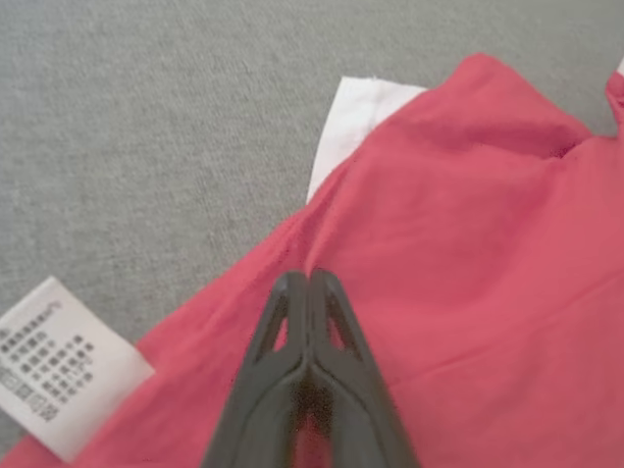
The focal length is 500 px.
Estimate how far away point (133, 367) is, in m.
0.112
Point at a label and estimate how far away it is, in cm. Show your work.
Location: (52, 365)
Edges: (0, 317), (108, 416)
Span in the image = sqrt((108 - 0)^2 + (416 - 317)^2) = 147 px
Real span: about 3.1 cm
Depth = focal length * real span / span in the image = 500 * 3.1 / 147 = 10.5 cm
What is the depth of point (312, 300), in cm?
9.4
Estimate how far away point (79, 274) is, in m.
0.133
